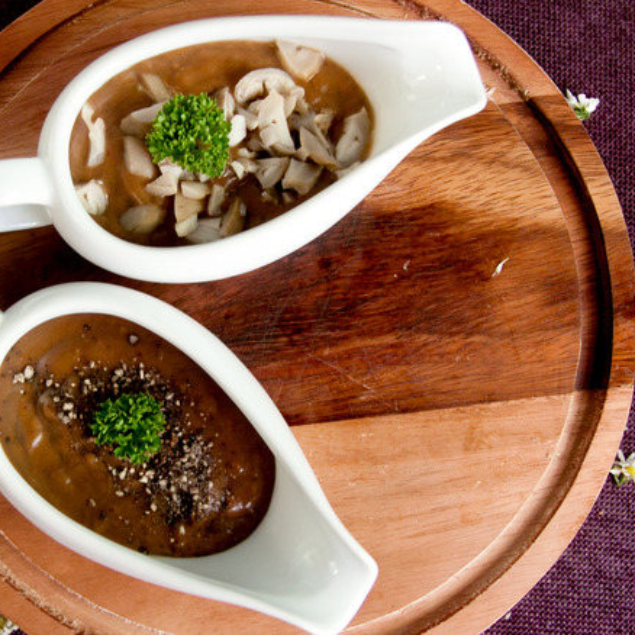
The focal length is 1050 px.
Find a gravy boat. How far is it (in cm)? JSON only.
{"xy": [364, 47], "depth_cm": 37.2}
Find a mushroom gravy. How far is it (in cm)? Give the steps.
Location: (266, 139)
Edge pixels: (74, 180), (367, 99)
Size in pixels = sqrt((367 - 74)**2 + (180 - 99)**2) = 304 px
Physical size ~ 11.1 cm
Distance from the camera = focal length * physical size / size in pixels = 1050 * 11.1 / 304 = 38.3 cm
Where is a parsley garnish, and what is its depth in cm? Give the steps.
Location: (190, 134)
Edge pixels: (161, 110), (226, 163)
Size in pixels = sqrt((226 - 161)**2 + (163 - 110)**2) = 84 px
Physical size ~ 2.9 cm
Distance from the camera = focal length * physical size / size in pixels = 1050 * 2.9 / 84 = 36.2 cm
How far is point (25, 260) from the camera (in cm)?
41.2
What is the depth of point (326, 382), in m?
0.42
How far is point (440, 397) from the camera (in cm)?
42.7
